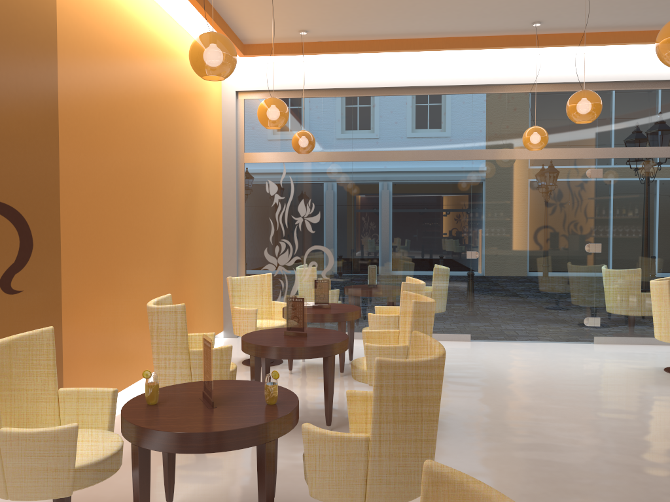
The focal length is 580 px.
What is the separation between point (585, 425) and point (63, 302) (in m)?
4.13

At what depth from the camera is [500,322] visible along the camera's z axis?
26.2ft

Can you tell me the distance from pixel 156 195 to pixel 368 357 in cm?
294

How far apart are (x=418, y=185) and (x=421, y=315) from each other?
12.8ft

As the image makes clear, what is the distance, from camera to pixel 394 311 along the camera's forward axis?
21.6ft

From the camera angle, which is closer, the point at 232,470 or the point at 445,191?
the point at 232,470

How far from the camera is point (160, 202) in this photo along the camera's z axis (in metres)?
6.06

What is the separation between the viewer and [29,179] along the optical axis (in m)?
3.89

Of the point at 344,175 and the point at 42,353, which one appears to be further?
the point at 344,175

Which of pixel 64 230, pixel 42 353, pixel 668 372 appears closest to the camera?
pixel 42 353

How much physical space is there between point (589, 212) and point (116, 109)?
237 inches

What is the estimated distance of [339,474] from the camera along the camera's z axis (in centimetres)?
250

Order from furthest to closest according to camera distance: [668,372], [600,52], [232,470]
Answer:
[600,52], [668,372], [232,470]

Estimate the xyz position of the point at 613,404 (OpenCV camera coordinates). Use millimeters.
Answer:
(2459, 1361, 5124)

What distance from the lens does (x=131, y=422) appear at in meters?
2.62

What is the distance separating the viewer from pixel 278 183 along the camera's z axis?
324 inches

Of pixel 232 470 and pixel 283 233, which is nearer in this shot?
pixel 232 470

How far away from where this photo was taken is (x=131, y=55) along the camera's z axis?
5392 millimetres

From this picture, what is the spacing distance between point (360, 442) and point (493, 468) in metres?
1.70

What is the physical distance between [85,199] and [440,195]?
4.84m

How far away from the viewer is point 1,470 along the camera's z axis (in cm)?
256

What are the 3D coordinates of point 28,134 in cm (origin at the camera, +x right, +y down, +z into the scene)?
(-205, -78, 388)

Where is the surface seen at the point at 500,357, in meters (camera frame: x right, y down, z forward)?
(1.99, 1.29, 7.01)
